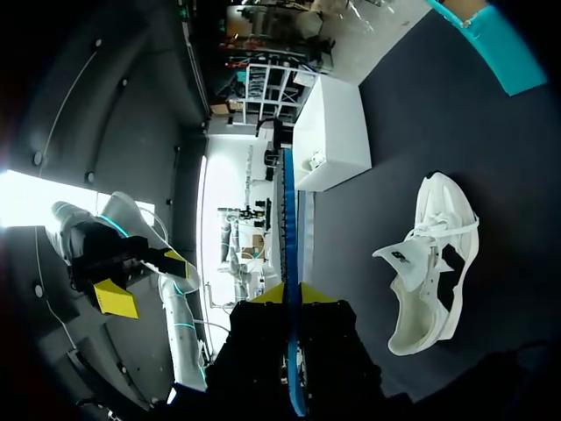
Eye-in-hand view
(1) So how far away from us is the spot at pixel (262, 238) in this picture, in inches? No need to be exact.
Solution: Roughly 167in.
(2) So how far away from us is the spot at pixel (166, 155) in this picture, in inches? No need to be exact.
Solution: Roughly 134in.
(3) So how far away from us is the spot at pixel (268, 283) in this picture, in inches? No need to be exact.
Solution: Roughly 170in.
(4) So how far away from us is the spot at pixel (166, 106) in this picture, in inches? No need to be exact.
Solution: Roughly 110in.
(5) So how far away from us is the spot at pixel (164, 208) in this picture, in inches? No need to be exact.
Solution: Roughly 143in.
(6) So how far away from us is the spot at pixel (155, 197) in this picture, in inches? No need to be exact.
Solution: Roughly 126in.
